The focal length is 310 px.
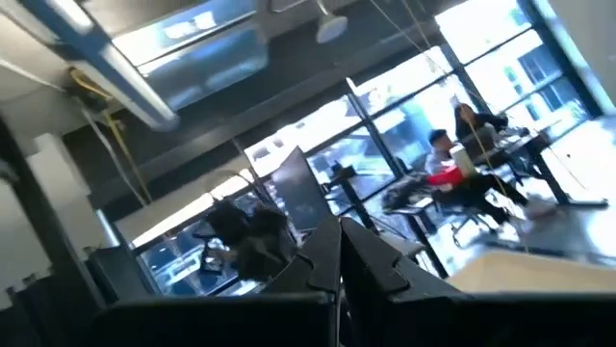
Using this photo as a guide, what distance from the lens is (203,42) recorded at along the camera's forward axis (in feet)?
9.118

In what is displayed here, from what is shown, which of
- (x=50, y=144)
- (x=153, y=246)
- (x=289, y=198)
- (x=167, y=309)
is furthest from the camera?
(x=153, y=246)

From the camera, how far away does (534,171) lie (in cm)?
311.1

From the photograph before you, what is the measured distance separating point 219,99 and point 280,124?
2.430ft

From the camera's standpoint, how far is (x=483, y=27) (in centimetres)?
390.9

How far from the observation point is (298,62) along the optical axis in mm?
3610

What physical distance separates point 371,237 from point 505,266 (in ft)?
1.977

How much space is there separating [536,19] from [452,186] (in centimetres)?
295.8

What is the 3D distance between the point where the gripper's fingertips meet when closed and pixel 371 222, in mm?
1564

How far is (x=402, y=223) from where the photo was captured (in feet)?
10.214

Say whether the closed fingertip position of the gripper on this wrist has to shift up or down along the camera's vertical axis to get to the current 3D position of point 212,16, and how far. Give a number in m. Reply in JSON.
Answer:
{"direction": "up", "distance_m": 1.325}

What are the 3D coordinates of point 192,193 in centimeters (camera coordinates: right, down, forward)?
(-144.5, 25.2, 369.8)

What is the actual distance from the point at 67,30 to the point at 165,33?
1245mm

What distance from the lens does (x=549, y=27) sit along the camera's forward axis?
389.3 centimetres

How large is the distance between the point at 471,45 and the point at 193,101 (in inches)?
133.99

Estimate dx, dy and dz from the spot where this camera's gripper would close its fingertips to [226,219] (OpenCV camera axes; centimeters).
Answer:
(-15.2, 5.7, 39.1)

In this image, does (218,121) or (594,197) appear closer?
(594,197)

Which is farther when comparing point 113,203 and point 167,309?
point 113,203

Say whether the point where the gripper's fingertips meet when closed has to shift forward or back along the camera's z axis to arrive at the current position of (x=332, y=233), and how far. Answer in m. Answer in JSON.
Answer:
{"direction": "back", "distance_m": 0.020}

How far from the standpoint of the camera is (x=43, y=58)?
240.8cm

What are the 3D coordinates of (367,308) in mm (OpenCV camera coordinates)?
(12, 32, 72)

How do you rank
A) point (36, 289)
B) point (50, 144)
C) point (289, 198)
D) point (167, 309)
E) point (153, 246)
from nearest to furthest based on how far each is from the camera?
point (167, 309)
point (289, 198)
point (36, 289)
point (50, 144)
point (153, 246)

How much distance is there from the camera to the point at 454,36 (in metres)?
3.879

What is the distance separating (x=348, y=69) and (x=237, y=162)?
1.716 metres

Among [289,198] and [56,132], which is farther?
[56,132]

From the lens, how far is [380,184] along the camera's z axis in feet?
12.532

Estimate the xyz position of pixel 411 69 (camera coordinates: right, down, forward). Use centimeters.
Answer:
(118.7, -125.6, 384.8)
